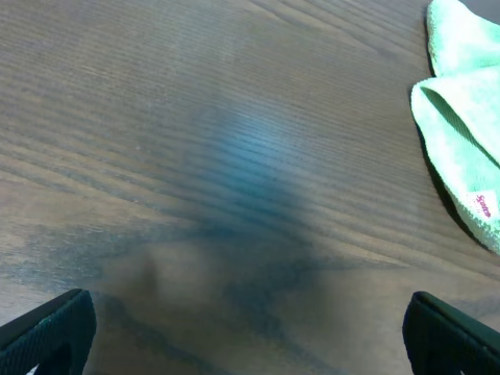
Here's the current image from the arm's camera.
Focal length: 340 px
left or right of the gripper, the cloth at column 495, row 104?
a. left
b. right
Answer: b.
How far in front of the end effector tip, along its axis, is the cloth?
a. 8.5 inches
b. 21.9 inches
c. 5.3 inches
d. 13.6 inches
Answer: a.
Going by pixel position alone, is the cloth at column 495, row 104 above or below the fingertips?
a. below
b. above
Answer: b.
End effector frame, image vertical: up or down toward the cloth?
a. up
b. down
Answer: a.
